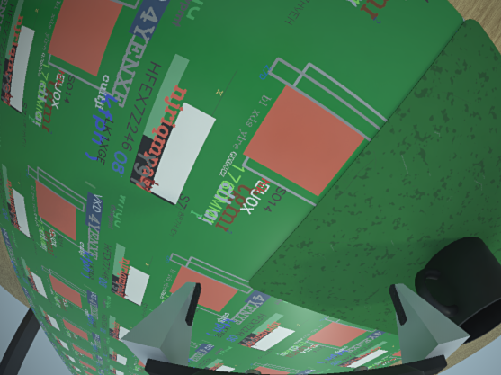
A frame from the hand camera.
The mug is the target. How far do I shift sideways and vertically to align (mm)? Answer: Right: 148 mm, down: 50 mm
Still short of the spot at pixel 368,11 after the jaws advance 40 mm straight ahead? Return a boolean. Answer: True
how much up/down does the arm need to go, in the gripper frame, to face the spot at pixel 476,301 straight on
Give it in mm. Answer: Down: 50 mm
